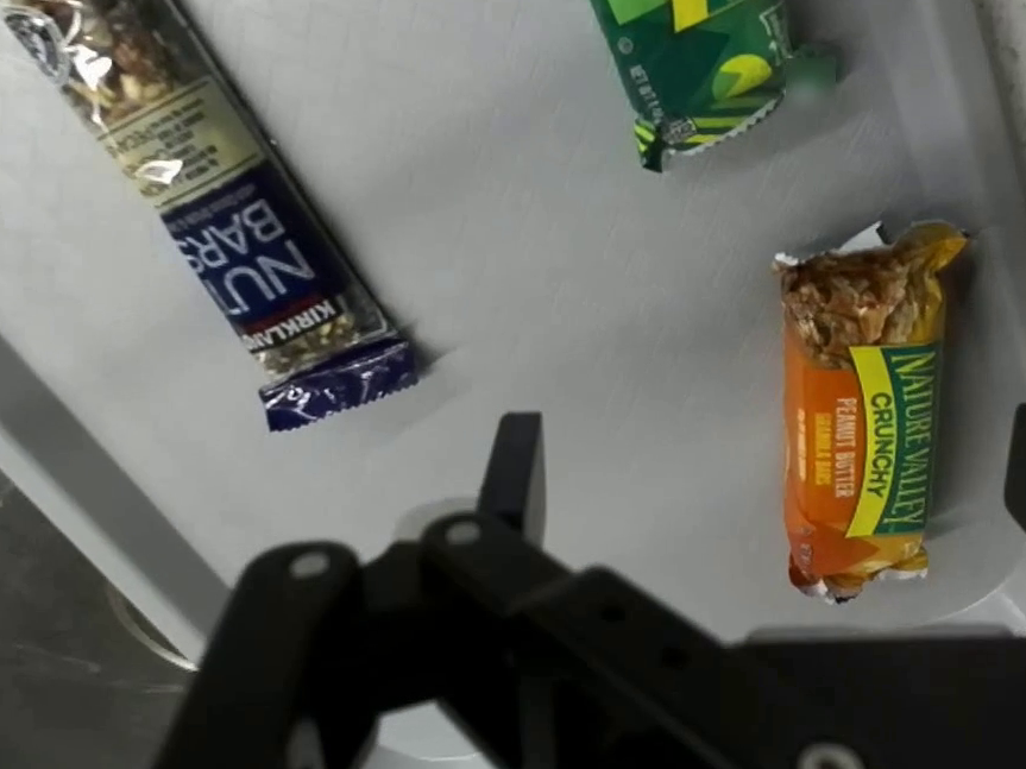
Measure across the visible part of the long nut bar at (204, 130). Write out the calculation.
Actual size: about 3.5 cm
Edge pixels: (131, 182), (246, 101)
Apparent size = sqrt((246 - 131)^2 + (182 - 101)^2) = 141 px
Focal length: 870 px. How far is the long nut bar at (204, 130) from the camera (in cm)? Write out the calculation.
Distance = focal length * actual size / apparent size = 870 * 3.5 / 141 = 21.6 cm
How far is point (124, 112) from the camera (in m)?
0.211
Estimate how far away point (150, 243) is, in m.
0.247
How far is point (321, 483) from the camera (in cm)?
28.7
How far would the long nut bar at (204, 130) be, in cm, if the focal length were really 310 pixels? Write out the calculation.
Distance = focal length * actual size / apparent size = 310 * 3.5 / 141 = 7.7 cm
